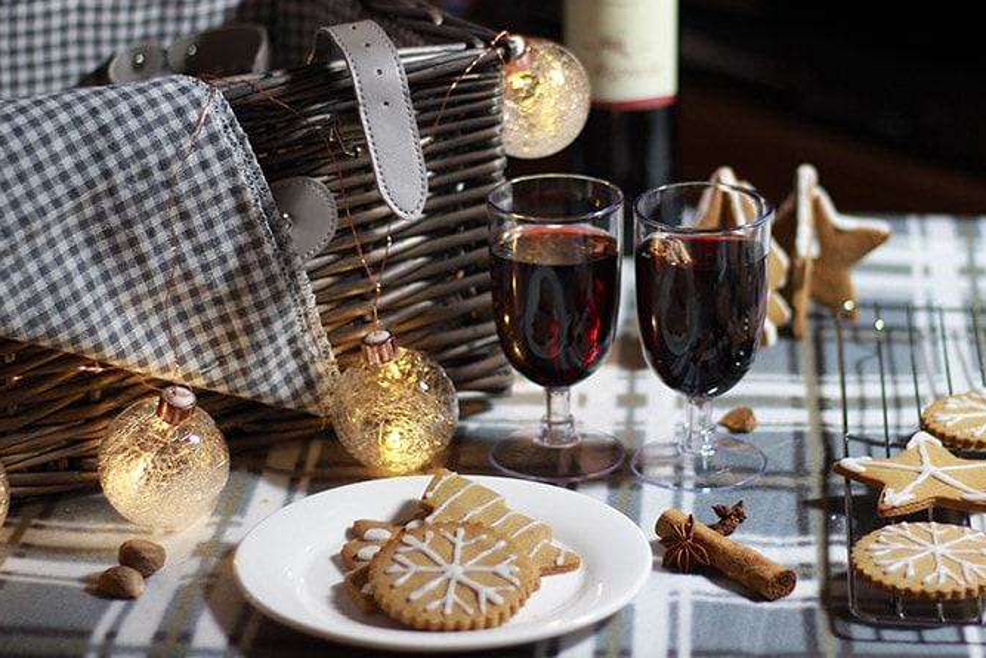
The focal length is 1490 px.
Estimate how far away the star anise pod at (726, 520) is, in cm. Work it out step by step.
Edges: (742, 499), (713, 530)
Actual size: about 2.6 cm
Size in the image = sqrt((742 - 713)^2 + (530 - 499)^2) = 42 px
Depth = focal length * actual size / size in the image = 1490 * 2.6 / 42 = 92.2 cm
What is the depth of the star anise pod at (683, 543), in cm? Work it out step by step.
Edges: (686, 515), (686, 572)
Actual size: about 3.4 cm
Size in the image = 572 - 515 = 57 px
Depth = focal length * actual size / size in the image = 1490 * 3.4 / 57 = 88.9 cm
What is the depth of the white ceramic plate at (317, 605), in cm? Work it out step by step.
Edges: (232, 563), (651, 563)
Actual size: about 24.1 cm
Size in the image = 651 - 232 = 419 px
Depth = focal length * actual size / size in the image = 1490 * 24.1 / 419 = 85.7 cm
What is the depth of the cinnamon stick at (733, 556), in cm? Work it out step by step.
Edges: (655, 533), (797, 580)
Actual size: about 8.7 cm
Size in the image = sqrt((797 - 655)^2 + (580 - 533)^2) = 150 px
Depth = focal length * actual size / size in the image = 1490 * 8.7 / 150 = 86.4 cm
